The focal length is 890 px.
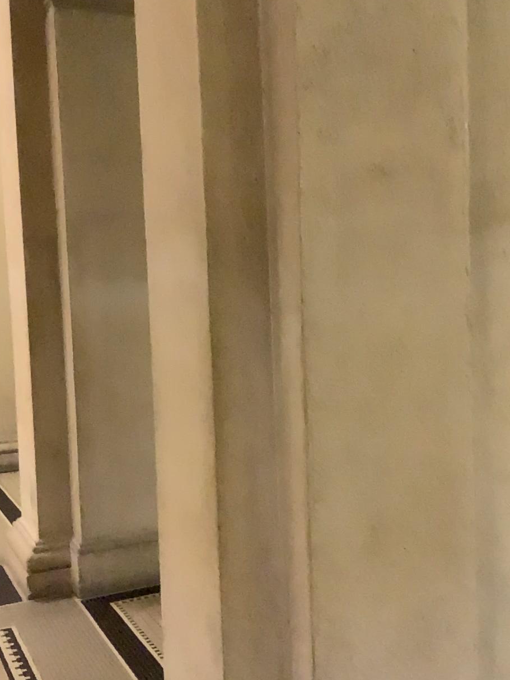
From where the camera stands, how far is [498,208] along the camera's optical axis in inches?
102

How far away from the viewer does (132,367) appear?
4.82m

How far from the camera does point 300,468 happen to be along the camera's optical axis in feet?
7.41

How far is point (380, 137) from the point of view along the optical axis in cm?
231

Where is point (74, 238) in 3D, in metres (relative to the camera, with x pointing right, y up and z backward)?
(-0.93, 0.53, -4.66)

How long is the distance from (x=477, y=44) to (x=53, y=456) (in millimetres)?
3205

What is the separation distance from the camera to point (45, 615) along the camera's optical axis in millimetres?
4371

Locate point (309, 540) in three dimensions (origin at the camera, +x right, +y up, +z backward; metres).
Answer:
(0.14, -0.51, -2.29)

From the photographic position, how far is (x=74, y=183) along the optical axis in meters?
4.65

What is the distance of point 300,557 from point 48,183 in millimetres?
2915

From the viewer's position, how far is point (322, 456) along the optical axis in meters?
2.28

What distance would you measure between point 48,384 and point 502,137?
2930 millimetres

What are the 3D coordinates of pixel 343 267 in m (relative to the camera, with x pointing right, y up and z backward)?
(0.23, 0.19, -2.29)

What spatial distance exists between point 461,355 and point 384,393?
0.92 feet

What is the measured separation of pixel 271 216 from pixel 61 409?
8.96ft

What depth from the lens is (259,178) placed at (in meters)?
2.39

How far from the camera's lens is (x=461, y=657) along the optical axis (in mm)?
2511
